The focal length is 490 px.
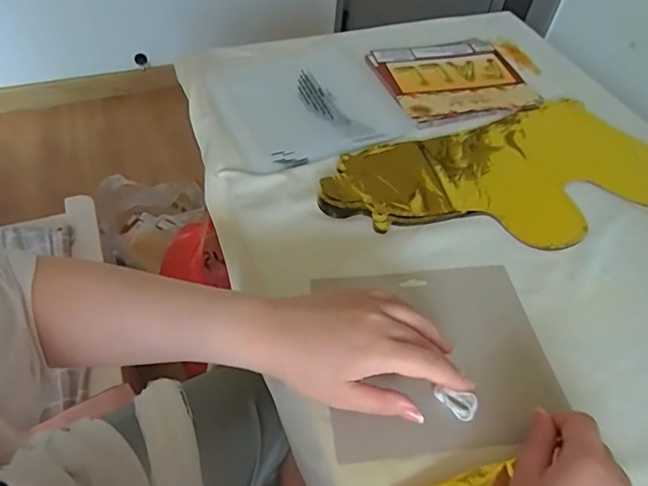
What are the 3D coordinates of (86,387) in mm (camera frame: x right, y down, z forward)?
(-344, 210, 713)

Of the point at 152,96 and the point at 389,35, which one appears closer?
the point at 389,35

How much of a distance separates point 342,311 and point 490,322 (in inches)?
6.53

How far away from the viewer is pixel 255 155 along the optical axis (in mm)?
553

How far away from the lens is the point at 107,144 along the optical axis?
73.93 inches

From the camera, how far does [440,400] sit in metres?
0.388

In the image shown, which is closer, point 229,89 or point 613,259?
point 613,259

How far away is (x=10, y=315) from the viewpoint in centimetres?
34.8

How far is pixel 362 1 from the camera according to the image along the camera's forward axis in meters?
1.914

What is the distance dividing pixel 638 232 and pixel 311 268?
1.125 feet

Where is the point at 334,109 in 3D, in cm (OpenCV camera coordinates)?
(1.3, -16.9, 62.5)

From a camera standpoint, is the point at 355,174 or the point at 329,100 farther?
the point at 329,100

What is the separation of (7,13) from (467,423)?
1784 mm

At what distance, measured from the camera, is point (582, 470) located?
30.9cm

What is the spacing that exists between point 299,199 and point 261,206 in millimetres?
40

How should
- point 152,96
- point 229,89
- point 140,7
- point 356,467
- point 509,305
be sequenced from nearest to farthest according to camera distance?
point 356,467, point 509,305, point 229,89, point 140,7, point 152,96

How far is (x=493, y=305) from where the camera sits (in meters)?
0.461

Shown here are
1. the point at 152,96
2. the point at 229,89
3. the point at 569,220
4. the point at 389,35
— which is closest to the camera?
the point at 569,220

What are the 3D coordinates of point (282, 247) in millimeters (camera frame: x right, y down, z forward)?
(-40, 4, 485)

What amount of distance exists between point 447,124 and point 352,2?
1522 mm

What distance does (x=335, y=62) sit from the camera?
0.685m

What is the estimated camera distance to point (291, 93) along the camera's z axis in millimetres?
633

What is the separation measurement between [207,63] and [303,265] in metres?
0.374
